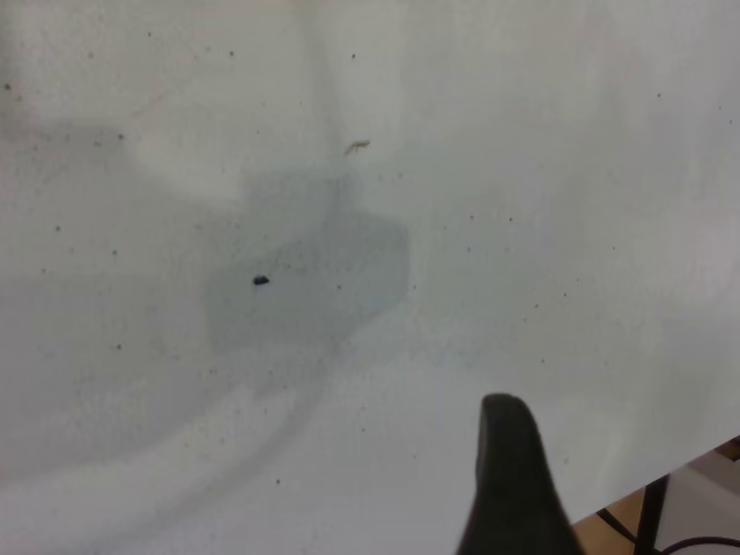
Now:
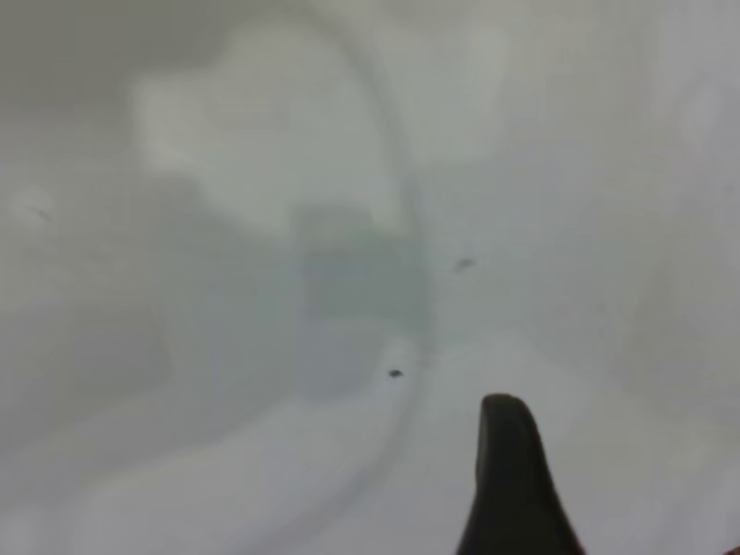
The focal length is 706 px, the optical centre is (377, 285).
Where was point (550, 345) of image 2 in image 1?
[460, 260]
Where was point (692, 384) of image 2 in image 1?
[601, 319]
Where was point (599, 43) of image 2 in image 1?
out of view
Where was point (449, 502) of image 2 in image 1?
[331, 442]
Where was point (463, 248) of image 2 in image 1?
[367, 124]
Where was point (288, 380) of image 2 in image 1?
[127, 277]
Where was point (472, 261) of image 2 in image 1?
[377, 144]
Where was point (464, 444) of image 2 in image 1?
[353, 373]
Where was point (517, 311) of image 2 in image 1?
[426, 215]
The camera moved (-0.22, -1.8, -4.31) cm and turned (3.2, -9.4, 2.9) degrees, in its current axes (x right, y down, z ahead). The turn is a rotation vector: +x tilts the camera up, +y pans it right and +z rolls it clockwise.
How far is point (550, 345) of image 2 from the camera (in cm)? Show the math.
Same point in image 1: (460, 260)
Lens distortion: small
With the camera's turn undone = (460, 260) rotated by (-3.2, 9.4, -2.9) degrees = (580, 292)
Disparity in y = 292 − 345 = -53 px
Pixels from centre = 292 − 285 = 7 px
Depth = (focal length × move down − pixels from centre × move ahead) / disparity = (706 × (-1.8) − 7 × (-4.31)) / (-53) = (-1270.8 − (-30.17)) / (-53) = -1240.63 / (-53) = 23.4 cm
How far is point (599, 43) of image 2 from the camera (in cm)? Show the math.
Same point in image 1: out of view, so can't triangulate
Depth by eye ≈ 21.1 cm
